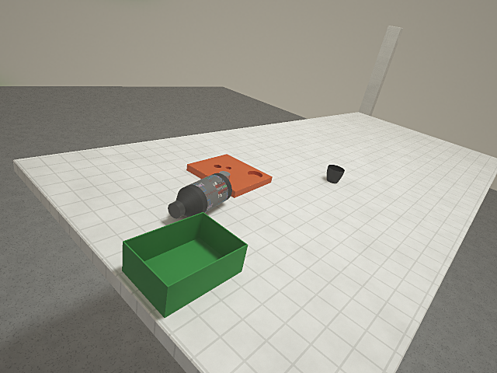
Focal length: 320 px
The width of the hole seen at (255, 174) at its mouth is 4.0 cm.
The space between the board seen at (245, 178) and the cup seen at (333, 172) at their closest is 18.0 cm.
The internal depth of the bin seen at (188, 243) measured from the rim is 5.3 cm.
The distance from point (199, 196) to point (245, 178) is 21.7 cm.
